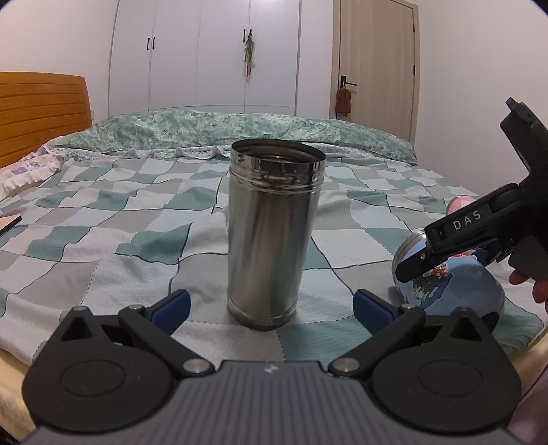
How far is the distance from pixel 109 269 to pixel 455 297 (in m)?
0.340

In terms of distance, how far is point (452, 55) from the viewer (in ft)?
4.650

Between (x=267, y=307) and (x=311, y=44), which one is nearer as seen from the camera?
(x=267, y=307)

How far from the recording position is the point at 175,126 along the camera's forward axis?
40.80 inches

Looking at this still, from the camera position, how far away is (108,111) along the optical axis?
1.865 m

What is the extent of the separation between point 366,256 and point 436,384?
298 millimetres

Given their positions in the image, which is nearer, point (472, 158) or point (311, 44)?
point (472, 158)

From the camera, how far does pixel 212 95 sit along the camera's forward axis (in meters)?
1.930

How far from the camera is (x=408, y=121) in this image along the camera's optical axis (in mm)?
2127

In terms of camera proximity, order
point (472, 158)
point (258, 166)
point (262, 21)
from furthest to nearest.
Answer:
point (262, 21) → point (472, 158) → point (258, 166)

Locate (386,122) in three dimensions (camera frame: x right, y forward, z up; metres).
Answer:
(1.081, 2.125, 1.012)

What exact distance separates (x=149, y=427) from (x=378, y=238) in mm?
398

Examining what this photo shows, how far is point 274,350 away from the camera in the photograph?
188 mm

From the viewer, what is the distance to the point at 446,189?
683mm

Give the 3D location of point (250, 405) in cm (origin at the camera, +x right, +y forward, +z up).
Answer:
(-0.5, 4.7, -4.0)

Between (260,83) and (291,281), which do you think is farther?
(260,83)

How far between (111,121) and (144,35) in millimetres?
1397

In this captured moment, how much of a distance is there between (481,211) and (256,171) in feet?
0.498

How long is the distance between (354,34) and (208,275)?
248.6 centimetres

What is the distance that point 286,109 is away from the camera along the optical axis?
203.6 centimetres

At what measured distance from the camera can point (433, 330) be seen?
0.080 metres

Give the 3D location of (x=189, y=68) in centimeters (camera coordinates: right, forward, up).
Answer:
(-71.6, 180.5, 136.9)

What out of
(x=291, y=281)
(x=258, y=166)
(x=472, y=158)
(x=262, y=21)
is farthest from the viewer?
(x=262, y=21)
